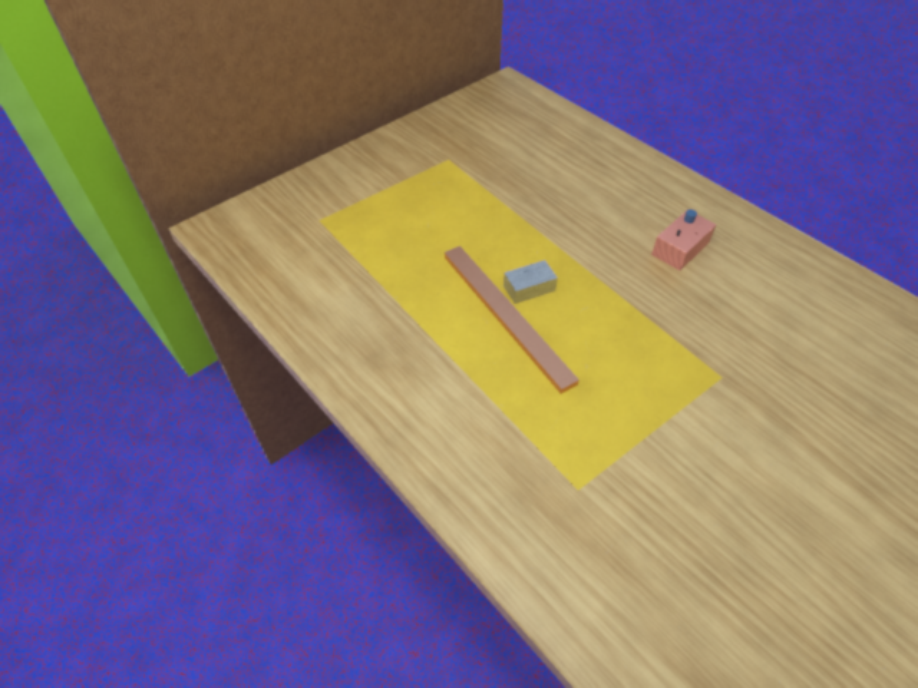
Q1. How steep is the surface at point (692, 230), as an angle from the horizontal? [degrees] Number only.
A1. 1

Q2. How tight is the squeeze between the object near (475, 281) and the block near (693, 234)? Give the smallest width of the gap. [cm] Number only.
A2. 24.6

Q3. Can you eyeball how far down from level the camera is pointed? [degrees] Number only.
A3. 52

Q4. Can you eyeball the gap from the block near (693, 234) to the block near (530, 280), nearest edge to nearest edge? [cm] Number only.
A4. 17.1

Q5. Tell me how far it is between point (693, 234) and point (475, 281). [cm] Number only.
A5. 33.5

